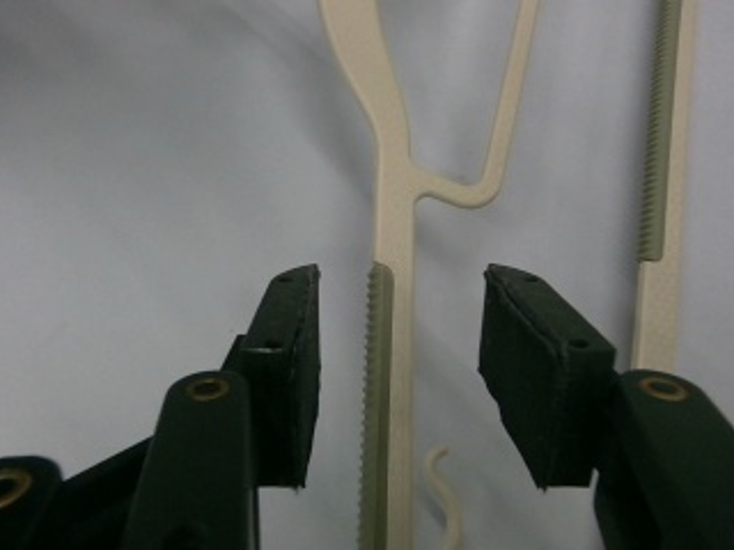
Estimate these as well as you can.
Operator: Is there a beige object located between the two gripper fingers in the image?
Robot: Yes, there is.
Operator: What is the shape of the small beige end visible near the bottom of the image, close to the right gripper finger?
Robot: It is thin and curved, resembling a hook.
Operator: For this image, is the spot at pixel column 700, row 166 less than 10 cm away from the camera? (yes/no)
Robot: no
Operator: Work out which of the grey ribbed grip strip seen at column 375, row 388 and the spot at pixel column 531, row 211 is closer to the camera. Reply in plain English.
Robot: Between the grey ribbed grip strip seen at column 375, row 388 and the spot at pixel column 531, row 211, the one that comes first in depth is the grey ribbed grip strip seen at column 375, row 388.
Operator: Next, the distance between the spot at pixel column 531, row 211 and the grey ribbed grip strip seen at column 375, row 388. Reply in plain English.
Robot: The estimated distance from the grey ribbed grip strip seen at column 375, row 388 to the spot at pixel column 531, row 211 is 7.4 cm.
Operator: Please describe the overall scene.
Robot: Two dark gripper fingers extend into view from the lower part of the image above a plain, pale grey surface. A long beige piece with a branching arm and an olive-grey toothed strip lies between them, and another beige piece with a similar strip lies to the right. A small curved beige end is also visible near the bottom.
